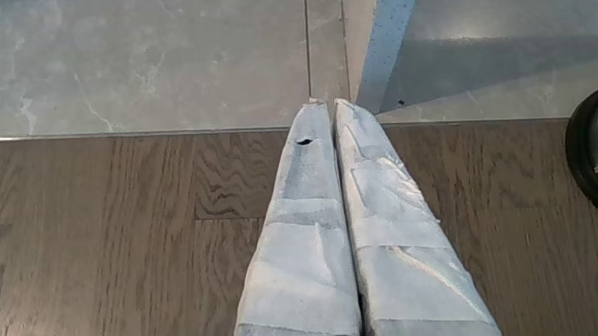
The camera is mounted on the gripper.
Please tell me the depth of point (215, 106) as seen from the camera. In centimetres, please. Leave out the unit.
Answer: 77.9
depth of point (243, 135)
In centimetres, please. Leave out the unit.
Answer: 76.2
What distance separates point (353, 30) from the camera? In centimetres, please. Leave out the unit.
Answer: 70.0
how far away is point (92, 234) from the camera in this shot
In centimetres, please. Leave out the unit.
Answer: 70.6
How much more remote from the camera is point (197, 21) than point (63, 269)? In centimetres, please. Leave out the unit.
Answer: 14.4
